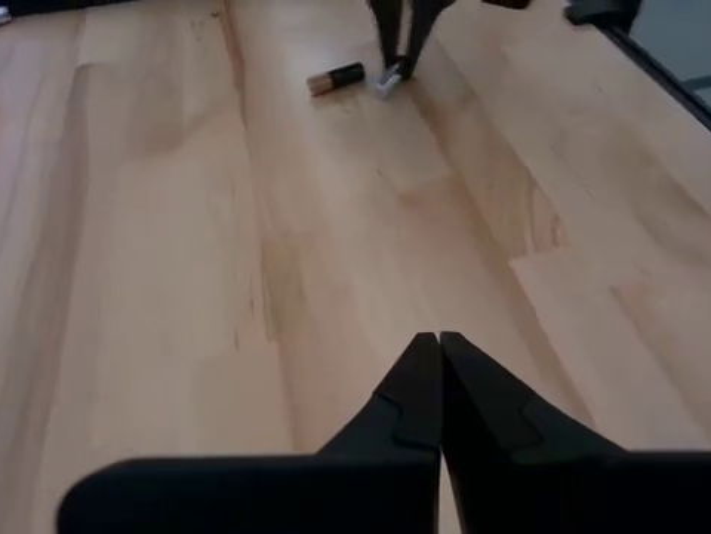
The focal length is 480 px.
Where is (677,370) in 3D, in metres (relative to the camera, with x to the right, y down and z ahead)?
(0.163, 0.052, 0.227)

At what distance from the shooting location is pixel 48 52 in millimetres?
470

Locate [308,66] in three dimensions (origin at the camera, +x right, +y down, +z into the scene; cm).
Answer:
(-4.0, -17.5, 42.5)

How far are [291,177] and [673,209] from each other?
0.834 ft

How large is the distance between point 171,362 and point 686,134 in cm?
38.1

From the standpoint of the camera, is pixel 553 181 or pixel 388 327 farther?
pixel 553 181

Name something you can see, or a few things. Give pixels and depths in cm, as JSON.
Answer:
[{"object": "dark battery", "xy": [338, 77], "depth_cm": 39.3}]

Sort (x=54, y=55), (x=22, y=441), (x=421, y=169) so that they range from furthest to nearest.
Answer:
(x=54, y=55)
(x=421, y=169)
(x=22, y=441)

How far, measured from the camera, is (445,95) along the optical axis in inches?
15.16

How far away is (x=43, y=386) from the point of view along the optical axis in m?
0.256

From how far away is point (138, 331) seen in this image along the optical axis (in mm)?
271

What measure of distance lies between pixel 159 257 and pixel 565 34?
0.400 m

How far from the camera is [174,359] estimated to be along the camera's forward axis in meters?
0.259

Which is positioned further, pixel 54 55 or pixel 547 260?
pixel 54 55

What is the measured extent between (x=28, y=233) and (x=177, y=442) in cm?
18.9

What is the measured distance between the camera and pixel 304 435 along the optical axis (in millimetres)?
227

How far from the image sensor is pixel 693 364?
228mm

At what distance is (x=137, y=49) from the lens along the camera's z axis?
46.1 centimetres
